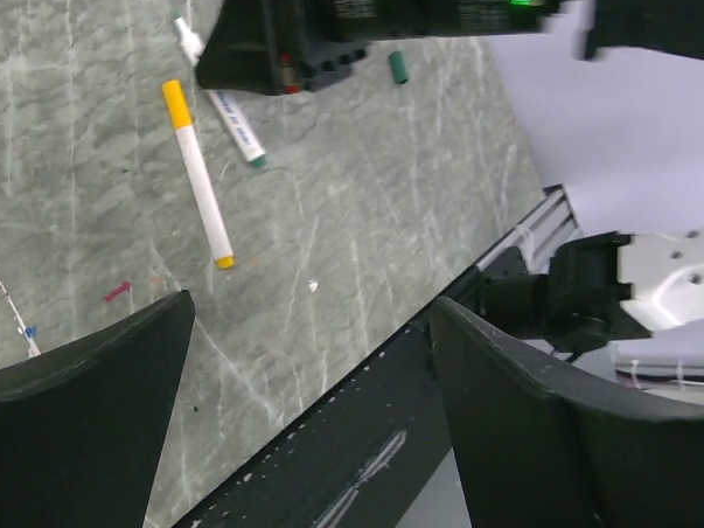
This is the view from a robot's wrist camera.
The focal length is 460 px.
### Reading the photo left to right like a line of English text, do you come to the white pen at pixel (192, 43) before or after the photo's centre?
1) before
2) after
1) before

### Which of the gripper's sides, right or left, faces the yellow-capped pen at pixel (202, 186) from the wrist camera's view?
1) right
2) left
2) left

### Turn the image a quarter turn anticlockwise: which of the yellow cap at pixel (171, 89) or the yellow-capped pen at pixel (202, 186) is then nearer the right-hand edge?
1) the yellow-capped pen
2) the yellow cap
1) the yellow-capped pen

